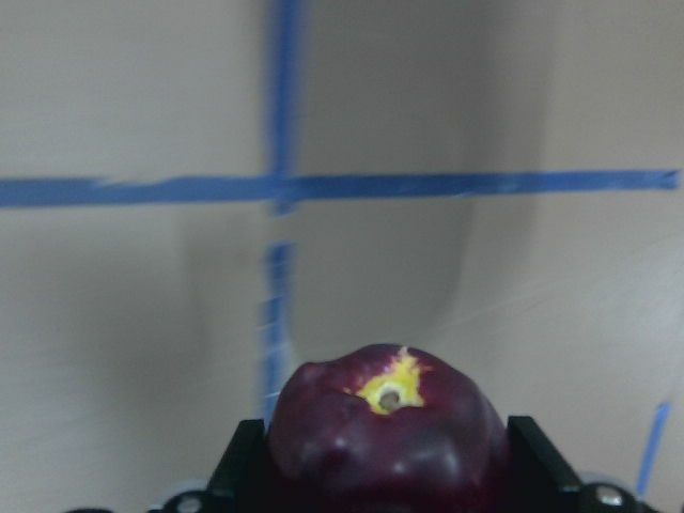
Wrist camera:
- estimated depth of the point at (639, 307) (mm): 273
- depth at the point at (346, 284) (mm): 218
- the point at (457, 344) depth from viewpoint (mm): 245
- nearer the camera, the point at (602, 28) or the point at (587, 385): point at (602, 28)
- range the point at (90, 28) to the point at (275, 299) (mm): 118
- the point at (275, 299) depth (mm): 210
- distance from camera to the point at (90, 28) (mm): 163
